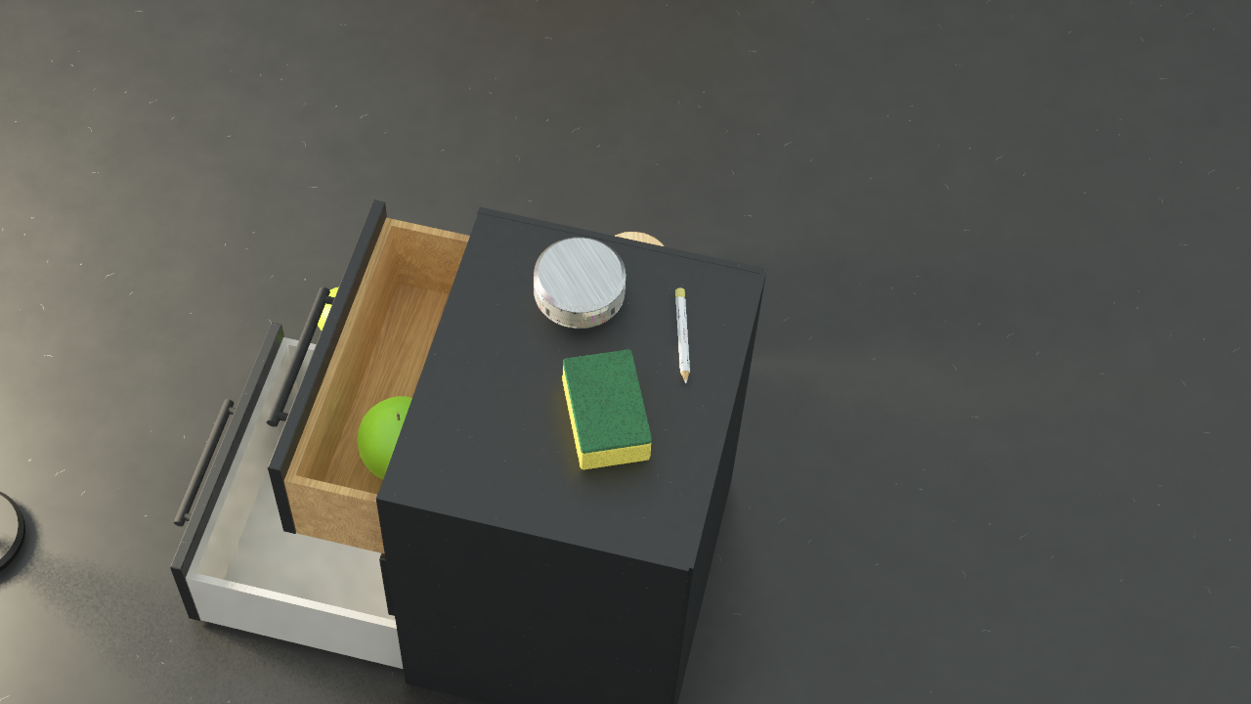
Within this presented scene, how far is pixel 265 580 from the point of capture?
2.048 metres

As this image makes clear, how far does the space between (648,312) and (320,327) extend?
570 mm

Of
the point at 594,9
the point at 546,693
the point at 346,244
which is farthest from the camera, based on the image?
the point at 594,9

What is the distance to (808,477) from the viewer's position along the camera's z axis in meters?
2.150

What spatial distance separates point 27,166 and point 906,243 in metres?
1.088

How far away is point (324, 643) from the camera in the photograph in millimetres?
1995

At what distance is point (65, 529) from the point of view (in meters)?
2.083

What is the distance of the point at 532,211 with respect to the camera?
234.0cm

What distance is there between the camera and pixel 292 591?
2042 mm

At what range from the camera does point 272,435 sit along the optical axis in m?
2.111

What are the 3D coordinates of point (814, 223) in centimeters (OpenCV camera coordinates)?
(23.3, -15.8, 234.5)

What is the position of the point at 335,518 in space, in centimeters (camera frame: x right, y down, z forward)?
(-26.5, 15.2, 173.8)

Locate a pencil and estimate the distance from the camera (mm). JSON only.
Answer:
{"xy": [682, 333], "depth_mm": 1750}

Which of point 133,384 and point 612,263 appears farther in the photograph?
point 133,384

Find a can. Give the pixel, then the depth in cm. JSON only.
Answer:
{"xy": [580, 283], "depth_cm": 174.4}

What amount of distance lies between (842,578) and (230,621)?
66.1 centimetres

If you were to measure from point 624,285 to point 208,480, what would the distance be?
0.523m

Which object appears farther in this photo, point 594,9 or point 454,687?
point 594,9

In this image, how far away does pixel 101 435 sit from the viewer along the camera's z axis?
7.049 ft
